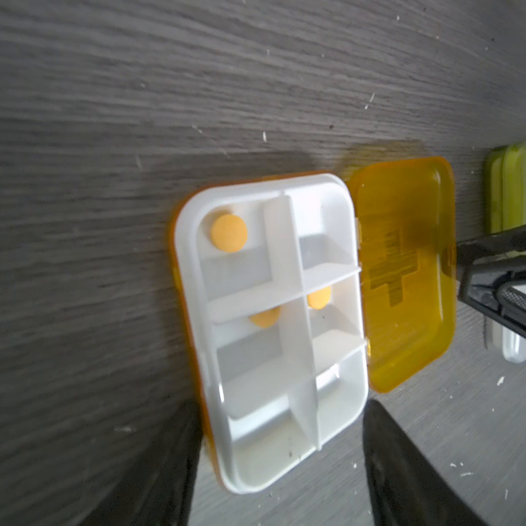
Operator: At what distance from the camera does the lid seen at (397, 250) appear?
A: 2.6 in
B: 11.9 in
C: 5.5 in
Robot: C
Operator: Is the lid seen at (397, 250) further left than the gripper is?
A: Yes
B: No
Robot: B
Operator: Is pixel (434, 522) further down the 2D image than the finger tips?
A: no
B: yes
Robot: B
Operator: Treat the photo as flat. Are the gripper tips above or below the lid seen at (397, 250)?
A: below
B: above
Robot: A
